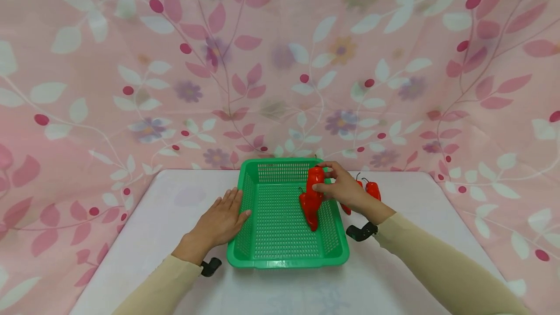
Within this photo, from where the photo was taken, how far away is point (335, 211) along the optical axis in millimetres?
517

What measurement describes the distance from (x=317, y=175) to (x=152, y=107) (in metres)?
0.495

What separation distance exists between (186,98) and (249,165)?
279 mm

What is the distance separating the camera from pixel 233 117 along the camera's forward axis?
0.608 m

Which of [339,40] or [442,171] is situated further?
[442,171]

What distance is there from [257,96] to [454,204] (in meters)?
0.700

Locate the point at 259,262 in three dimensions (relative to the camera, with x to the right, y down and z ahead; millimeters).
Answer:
(-47, 244, 428)

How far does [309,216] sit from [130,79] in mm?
594

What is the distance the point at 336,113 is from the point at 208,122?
38.6cm

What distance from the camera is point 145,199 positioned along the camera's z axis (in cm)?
65.3

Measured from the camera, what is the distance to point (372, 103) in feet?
1.854

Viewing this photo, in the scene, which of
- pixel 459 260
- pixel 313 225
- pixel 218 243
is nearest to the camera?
pixel 459 260

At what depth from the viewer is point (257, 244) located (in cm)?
55.1

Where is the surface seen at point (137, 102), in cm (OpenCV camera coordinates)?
(-38.0, -16.0, 53.6)

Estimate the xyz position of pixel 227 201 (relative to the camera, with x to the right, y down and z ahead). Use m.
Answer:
(-0.140, 0.124, 0.523)

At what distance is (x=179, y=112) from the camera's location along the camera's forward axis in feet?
1.952

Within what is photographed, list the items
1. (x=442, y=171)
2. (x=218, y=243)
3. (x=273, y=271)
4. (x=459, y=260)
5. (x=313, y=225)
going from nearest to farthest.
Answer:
(x=459, y=260) < (x=218, y=243) < (x=273, y=271) < (x=313, y=225) < (x=442, y=171)

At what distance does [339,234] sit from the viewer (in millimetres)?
467

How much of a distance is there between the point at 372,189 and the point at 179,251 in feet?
1.812

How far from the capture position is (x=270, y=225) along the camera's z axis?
59.2cm

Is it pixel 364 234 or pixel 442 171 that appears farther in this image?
pixel 442 171

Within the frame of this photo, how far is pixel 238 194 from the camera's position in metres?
0.541

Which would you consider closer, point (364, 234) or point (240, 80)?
point (364, 234)
